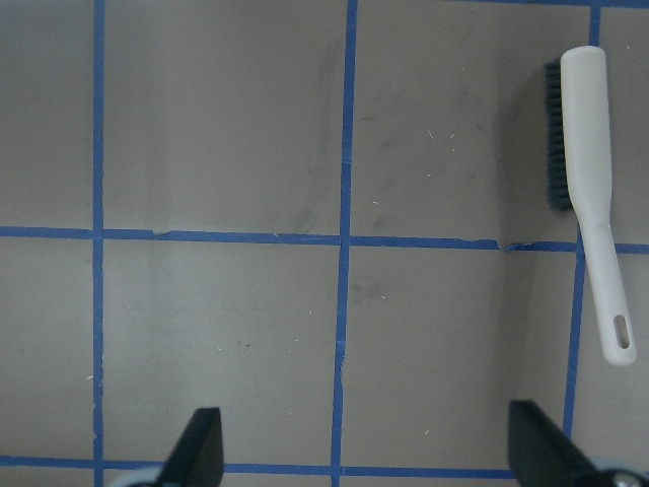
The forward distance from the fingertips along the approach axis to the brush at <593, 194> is 261 mm.
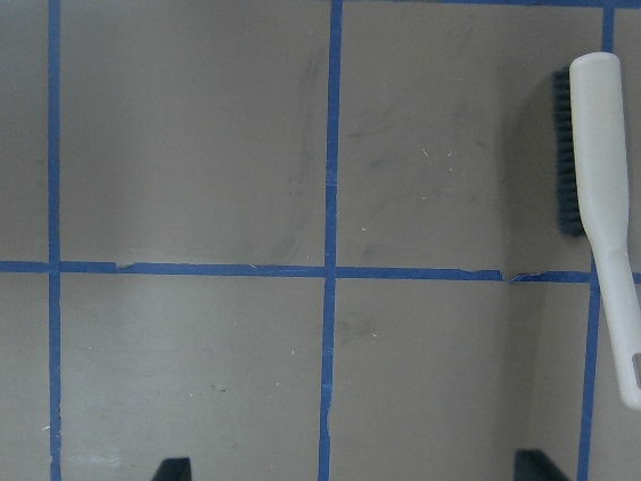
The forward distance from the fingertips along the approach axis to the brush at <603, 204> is 264 mm.
